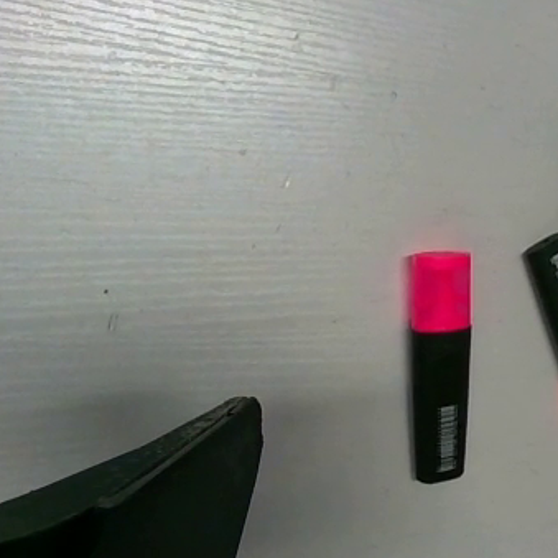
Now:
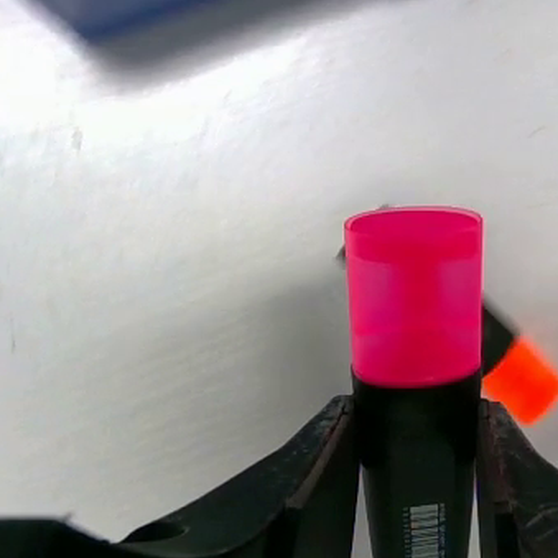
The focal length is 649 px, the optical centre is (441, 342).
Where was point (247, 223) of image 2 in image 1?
[475, 204]
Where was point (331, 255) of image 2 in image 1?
[518, 253]
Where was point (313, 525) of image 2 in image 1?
on the gripper
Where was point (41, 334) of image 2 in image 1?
[301, 229]
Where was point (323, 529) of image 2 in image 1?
on the gripper
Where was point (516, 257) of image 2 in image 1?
out of view
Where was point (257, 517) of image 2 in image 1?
on the gripper
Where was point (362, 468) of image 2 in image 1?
on the gripper
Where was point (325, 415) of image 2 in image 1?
on the gripper
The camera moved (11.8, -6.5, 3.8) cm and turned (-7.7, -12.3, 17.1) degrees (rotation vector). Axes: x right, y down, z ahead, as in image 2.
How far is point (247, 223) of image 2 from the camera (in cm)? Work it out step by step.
In image 1: (475, 204)
Lens distortion: small
With the camera's turn undone = (475, 204) rotated by (7.7, 12.3, -17.1) degrees = (561, 79)
Disparity in x = 561 − 247 = 314 px
Pixels from centre = 561 − 441 = 120 px
Depth = (focal length × move right − pixels from centre × move ahead) / disparity = (649 × 11.8 − 120 × 3.8) / 314 = (7658.2 − 456) / 314 = 7202.2 / 314 = 22.9 cm
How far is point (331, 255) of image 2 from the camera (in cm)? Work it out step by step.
In image 1: (518, 253)
Lens distortion: small
With the camera's turn undone = (518, 253) rotated by (7.7, 12.3, -17.1) degrees = (622, 114)
Disparity in x = 622 − 331 = 291 px
Pixels from centre = 622 − 441 = 181 px
Depth = (focal length × move right − pixels from centre × move ahead) / disparity = (649 × 11.8 − 181 × 3.8) / 291 = (7658.2 − 687.8) / 291 = 6970.4 / 291 = 24.0 cm
